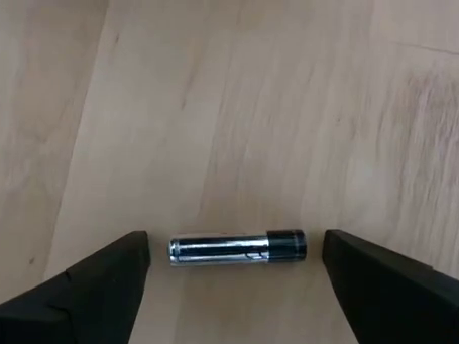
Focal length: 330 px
(1) Figure out the length of the small dark cylindrical battery.
Options: 0.079 metres | 0.024 metres | 0.044 metres | 0.014 metres
Solution: 0.044 metres
(2) I want to know how far the small dark cylindrical battery is from the camera.
Options: 0.744 metres | 0.201 metres | 0.386 metres | 0.104 metres
Solution: 0.104 metres
